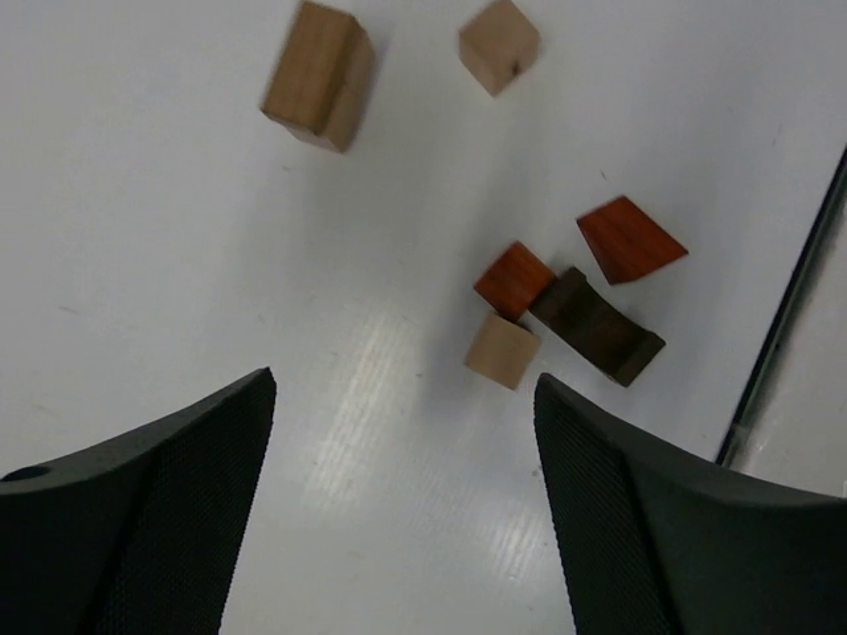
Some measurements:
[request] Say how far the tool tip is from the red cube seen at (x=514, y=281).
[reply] About 137 mm
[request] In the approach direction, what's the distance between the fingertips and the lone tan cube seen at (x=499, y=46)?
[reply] About 188 mm
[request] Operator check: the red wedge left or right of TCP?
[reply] Right
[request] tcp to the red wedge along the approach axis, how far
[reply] About 112 mm
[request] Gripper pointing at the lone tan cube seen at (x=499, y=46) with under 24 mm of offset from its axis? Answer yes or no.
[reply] No
